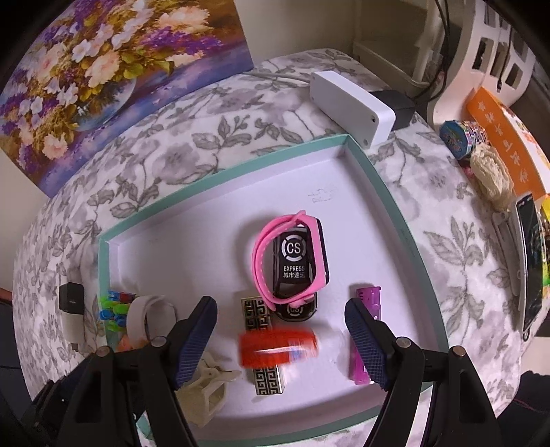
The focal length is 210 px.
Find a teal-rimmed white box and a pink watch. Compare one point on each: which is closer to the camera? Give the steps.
Teal-rimmed white box: at (221, 176), depth ≈ 17.9 cm
Pink watch: at (292, 258), depth ≈ 14.5 cm
Comparison: 14.5 < 17.9
Closer: pink watch
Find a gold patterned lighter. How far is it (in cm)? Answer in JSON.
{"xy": [267, 380], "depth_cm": 13.3}
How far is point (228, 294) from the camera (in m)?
0.172
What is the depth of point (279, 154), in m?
0.177
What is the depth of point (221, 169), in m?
0.214
